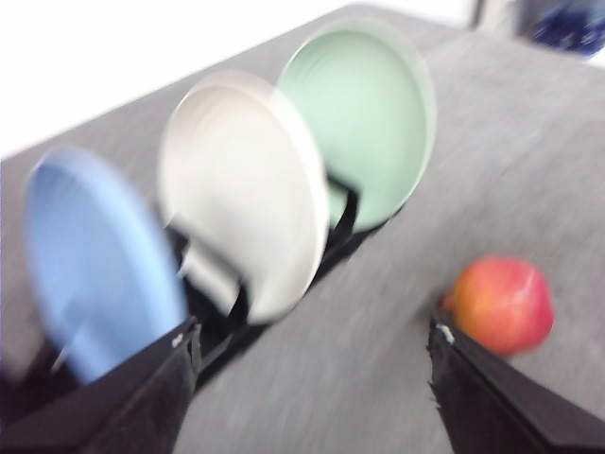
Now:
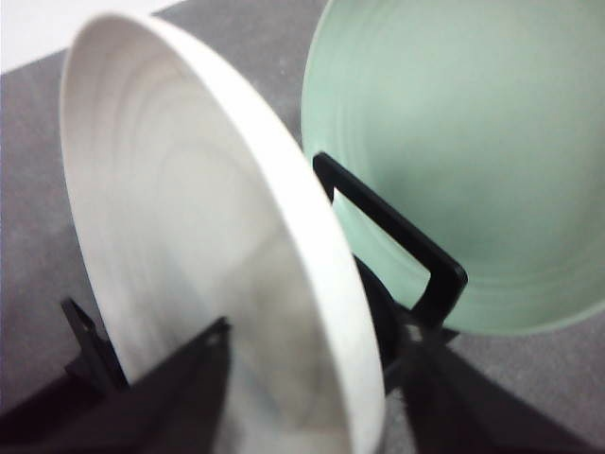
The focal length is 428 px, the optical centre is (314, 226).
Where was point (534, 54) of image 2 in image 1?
[373, 94]
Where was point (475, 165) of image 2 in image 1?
[358, 147]
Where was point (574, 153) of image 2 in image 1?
[395, 133]
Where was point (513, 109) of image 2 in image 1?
[369, 119]
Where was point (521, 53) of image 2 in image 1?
[368, 94]
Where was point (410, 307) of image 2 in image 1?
[338, 223]
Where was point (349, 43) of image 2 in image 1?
[290, 98]
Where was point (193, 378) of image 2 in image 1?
on the gripper
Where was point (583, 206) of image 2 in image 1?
[402, 155]
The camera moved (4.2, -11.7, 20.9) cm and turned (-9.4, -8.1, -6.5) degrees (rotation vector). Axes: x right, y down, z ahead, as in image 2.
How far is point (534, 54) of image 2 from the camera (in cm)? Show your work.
Match in image 1: (373, 94)
Lens distortion: small
Without the rotation = (373, 94) rotated by (9.4, 8.1, 6.5) degrees = (463, 18)
Shift in x = 463 − 534 = -71 px
Pixels from centre = 463 − 314 = 149 px
Depth = (focal length × move right − pixels from centre × move ahead) / shift = (428 × 4.2 − 149 × 20.9) / (-71) = (1797.6 − 3114.1) / (-71) = -1316.5 / (-71) = 18.5 cm
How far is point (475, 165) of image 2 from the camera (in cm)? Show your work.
Match in image 1: (358, 147)
Lens distortion: small
Without the rotation = (358, 147) rotated by (9.4, 8.1, 6.5) degrees = (438, 78)
Shift in y = 78 − 165 = -87 px
Pixels from centre = 78 − 226 = -148 px
Depth = (focal length × move down − pixels from centre × move ahead) / shift = (428 × (-11.7) − (-148) × 20.9) / (-87) = (-5007.6 − (-3093.2)) / (-87) = -1914.4 / (-87) = 22.0 cm
